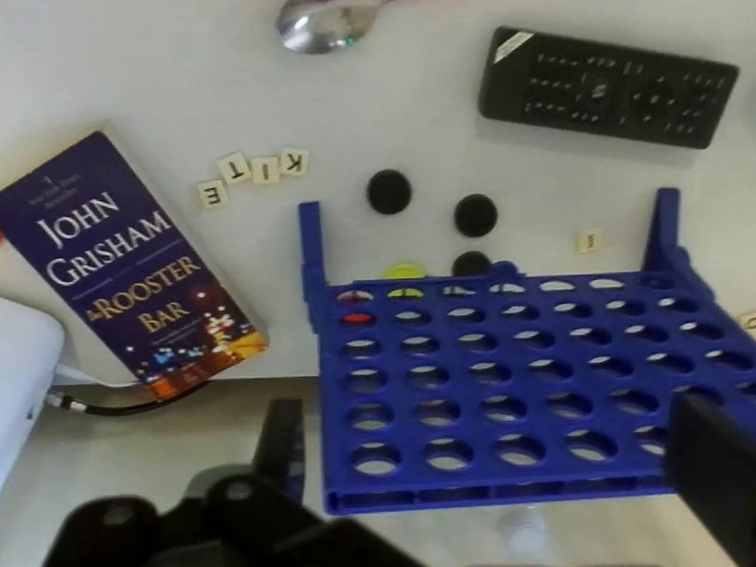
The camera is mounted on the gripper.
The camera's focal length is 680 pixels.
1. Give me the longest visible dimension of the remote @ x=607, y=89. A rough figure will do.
164 millimetres
